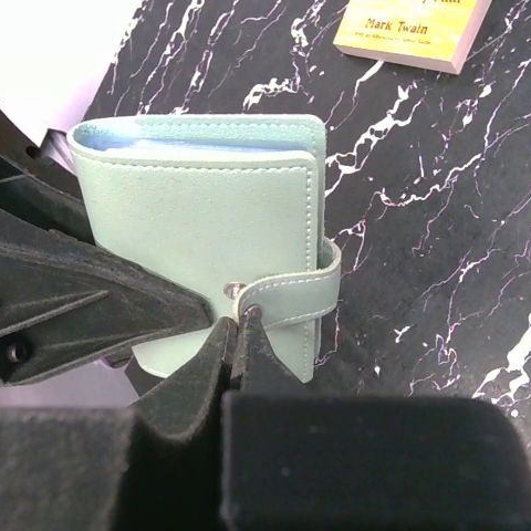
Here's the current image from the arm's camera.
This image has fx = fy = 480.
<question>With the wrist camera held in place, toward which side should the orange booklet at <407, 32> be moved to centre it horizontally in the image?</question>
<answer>left</answer>
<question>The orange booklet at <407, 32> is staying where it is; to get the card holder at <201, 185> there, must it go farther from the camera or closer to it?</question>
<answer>farther</answer>
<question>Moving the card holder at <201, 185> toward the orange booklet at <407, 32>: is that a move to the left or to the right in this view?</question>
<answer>right</answer>
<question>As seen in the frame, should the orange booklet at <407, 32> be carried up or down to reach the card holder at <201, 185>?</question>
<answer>down</answer>
